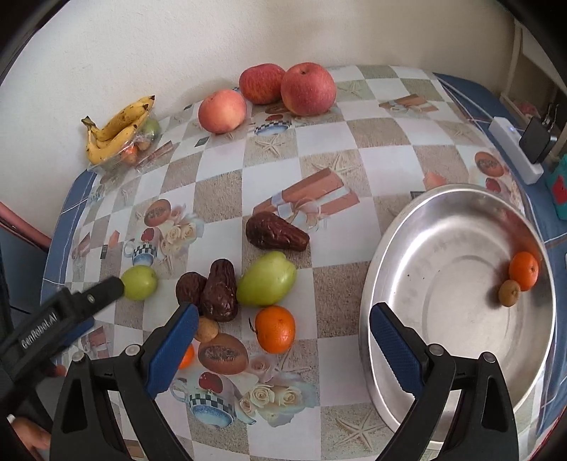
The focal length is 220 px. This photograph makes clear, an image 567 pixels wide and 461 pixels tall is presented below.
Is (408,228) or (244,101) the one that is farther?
(244,101)

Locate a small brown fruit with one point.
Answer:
(509,292)

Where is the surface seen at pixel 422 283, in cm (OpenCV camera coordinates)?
(12.2, 3.4, 16.0)

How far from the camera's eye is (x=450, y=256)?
15.8cm

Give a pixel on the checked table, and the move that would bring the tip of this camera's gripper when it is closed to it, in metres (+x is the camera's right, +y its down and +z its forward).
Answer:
(276, 170), offset (-0.007, -0.118, 0.102)

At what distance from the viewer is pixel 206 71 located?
1.025 feet

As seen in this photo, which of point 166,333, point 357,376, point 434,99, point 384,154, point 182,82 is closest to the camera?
point 166,333

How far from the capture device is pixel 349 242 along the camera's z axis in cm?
19.0

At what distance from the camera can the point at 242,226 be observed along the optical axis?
0.728 ft

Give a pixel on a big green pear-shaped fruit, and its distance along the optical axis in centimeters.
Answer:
(266, 279), 16.1 centimeters

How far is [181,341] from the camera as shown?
88 mm

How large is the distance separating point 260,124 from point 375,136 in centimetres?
16.1

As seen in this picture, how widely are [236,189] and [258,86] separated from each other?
0.589 ft

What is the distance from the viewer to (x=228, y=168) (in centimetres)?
25.1

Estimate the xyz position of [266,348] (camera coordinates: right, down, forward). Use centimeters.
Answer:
(-1.2, 7.8, 15.0)

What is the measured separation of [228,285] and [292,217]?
0.293ft

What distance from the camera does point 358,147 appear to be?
21.6 cm

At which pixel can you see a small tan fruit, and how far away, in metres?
[207,328], 0.171 metres

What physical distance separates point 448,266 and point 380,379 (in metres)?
0.118

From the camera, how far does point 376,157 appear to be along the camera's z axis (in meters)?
0.206

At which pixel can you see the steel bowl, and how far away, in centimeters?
(400, 248), 16.0 centimeters

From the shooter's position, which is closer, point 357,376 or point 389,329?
point 389,329
